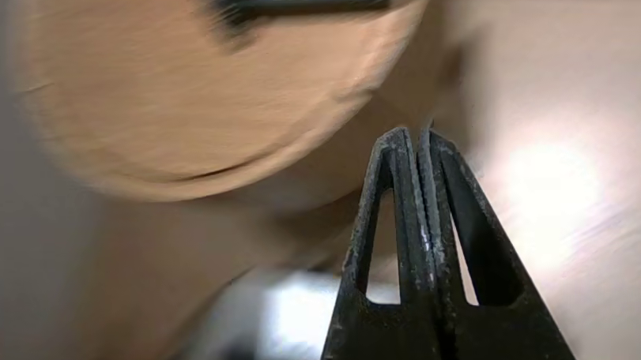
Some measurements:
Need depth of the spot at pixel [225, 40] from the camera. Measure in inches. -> 16.2 in.
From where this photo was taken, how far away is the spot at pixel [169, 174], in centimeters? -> 42.7 cm.
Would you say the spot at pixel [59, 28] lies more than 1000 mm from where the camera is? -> No.
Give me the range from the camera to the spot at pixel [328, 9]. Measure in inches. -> 13.7 in.
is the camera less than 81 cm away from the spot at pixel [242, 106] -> Yes.
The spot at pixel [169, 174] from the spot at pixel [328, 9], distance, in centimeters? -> 18.9 cm.
